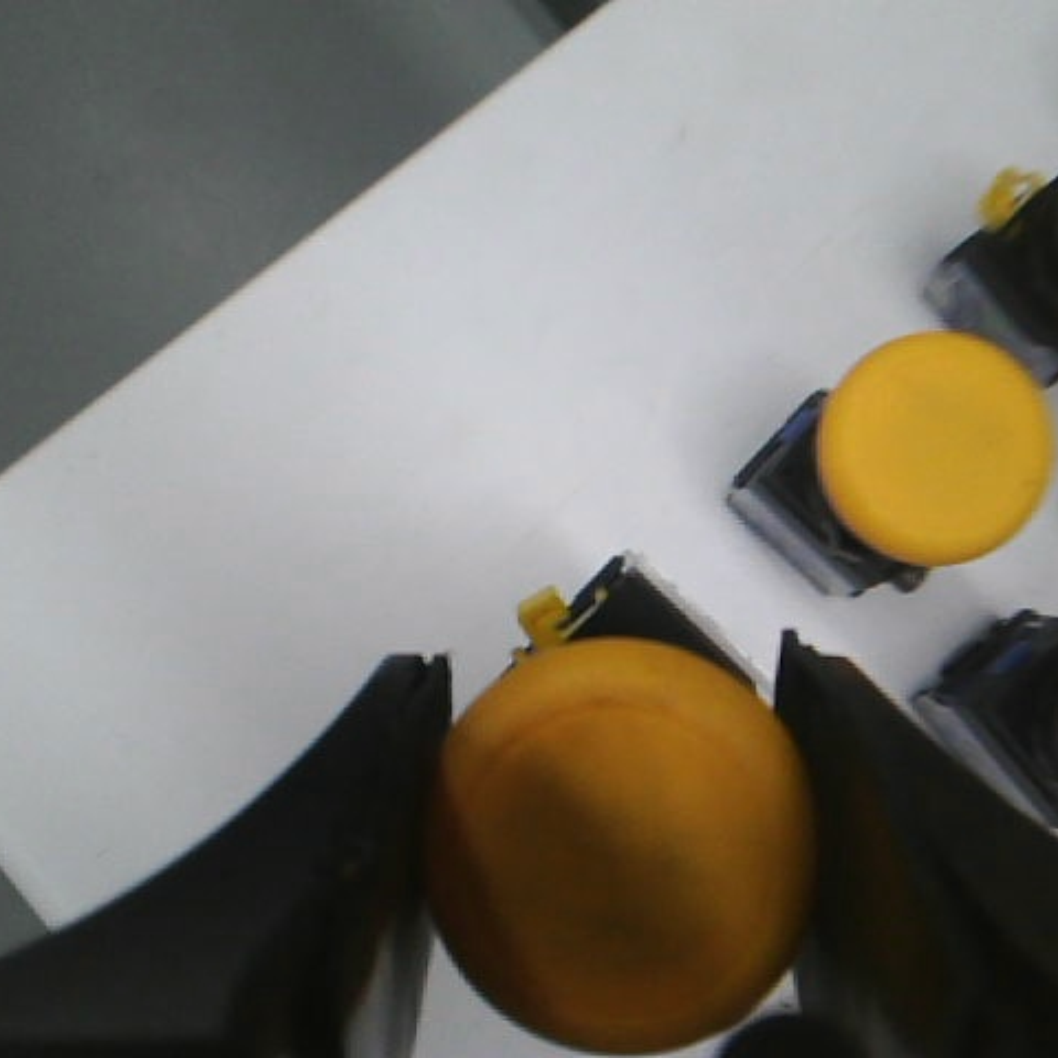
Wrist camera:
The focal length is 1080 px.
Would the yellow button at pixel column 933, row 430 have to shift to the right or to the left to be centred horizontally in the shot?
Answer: Left
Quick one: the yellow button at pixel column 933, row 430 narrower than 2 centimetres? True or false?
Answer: False
